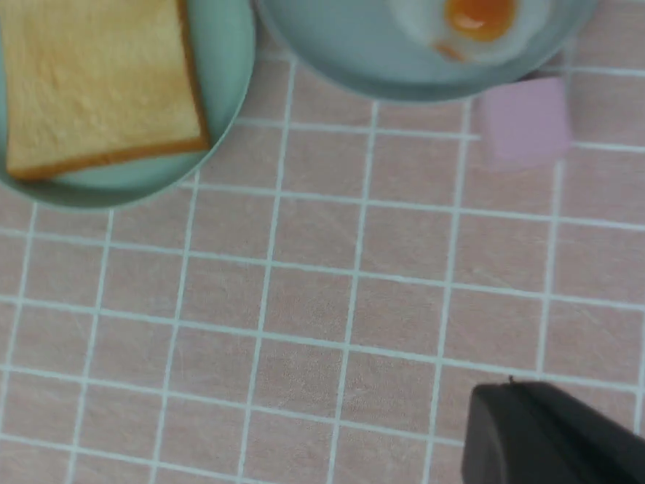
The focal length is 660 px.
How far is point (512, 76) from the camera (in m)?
0.339
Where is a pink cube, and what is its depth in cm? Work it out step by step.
Pixel: (525, 117)
Opposite edges: (518, 82), (531, 167)
Apparent span = sqrt((531 - 518)^2 + (167 - 82)^2) = 86 px
Real span: about 4.2 cm
Depth = focal length * real span / apparent span = 660 * 4.2 / 86 = 32.2 cm
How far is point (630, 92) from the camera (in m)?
0.339
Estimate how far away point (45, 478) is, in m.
0.378
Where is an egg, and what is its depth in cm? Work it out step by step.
Pixel: (480, 31)
Opposite edges: (403, 32), (538, 32)
Apparent span = 538 - 403 = 135 px
Real span: about 6.9 cm
Depth = focal length * real span / apparent span = 660 * 6.9 / 135 = 33.7 cm
